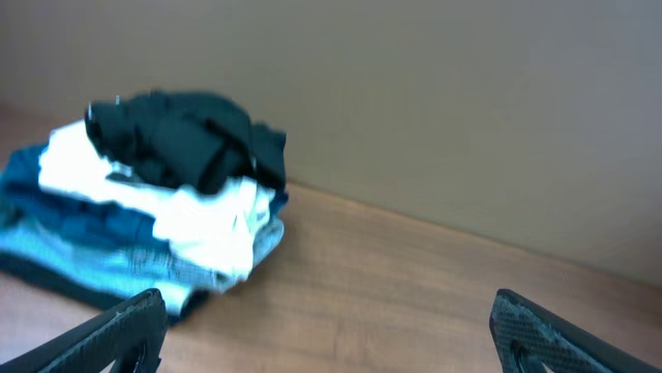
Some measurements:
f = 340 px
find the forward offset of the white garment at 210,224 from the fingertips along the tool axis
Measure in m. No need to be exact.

0.19 m

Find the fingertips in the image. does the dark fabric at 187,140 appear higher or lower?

Higher

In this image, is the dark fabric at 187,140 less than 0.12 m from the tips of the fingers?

No

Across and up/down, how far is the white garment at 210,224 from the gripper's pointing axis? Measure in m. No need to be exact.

Left by 0.11 m / down by 0.09 m

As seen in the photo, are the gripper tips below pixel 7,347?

No

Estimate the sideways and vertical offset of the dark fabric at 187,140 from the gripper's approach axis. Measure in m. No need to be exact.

Left by 0.14 m / down by 0.03 m

